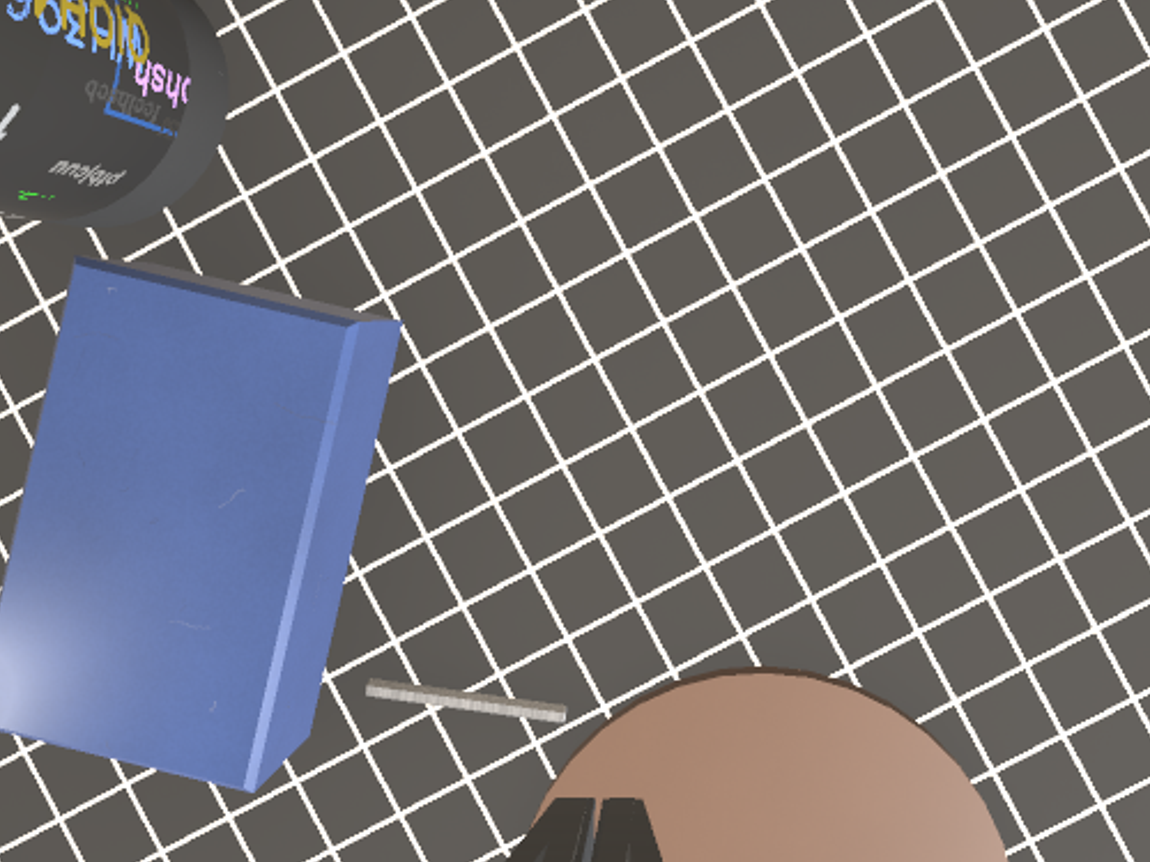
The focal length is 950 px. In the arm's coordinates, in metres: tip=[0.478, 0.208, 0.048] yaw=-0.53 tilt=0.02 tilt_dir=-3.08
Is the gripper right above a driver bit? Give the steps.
Driver bit: pixel (465, 699)
Spot straight below the gripper: (650, 591)
Offset right in the image ≈ -0.037 m
Offset up in the image ≈ -0.022 m
Image right, in the arm's axes = (cos(yaw), sin(yaw)) = (cos(-0.53), sin(-0.53)) = (0.863, -0.506)
Image up, in the arm's axes = (-sin(yaw), cos(yaw)) = (0.506, 0.863)
Move = offset right · image right + offset up · image up = -0.037 · (0.863, -0.506) + (-0.022) · (0.506, 0.863) = (-0.043, 0.000) m
New position = tip + move = (0.478, 0.208) + (-0.043, 0.000) = (0.435, 0.208) m
Distance to move = √((-0.043)² + 0.000²) = 0.043 m
Lined up (within 0.02 m)? 0.043 ≥ 0.02, so no
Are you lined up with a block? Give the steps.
Block: pixel (185, 522)
Spot straight below the gripper: (650, 591)
Offset right in the image ≈ -0.081 m
Offset up in the image ≈ 0.019 m
Image right, in the arm's axes = (cos(yaw), sin(yaw)) = (cos(-0.53), sin(-0.53)) = (0.863, -0.506)
Image up, in the arm's axes = (-sin(yaw), cos(yaw)) = (0.506, 0.863)
Move = offset right · image right + offset up · image up = -0.081 · (0.863, -0.506) + 0.019 · (0.506, 0.863) = (-0.060, 0.057) m
New position = tip + move = (0.478, 0.208) + (-0.060, 0.057) = (0.418, 0.265) m
Distance to move = √((-0.060)² + 0.057²) = 0.083 m
Lined up (within 0.02 m)? 0.083 ≥ 0.02, so no
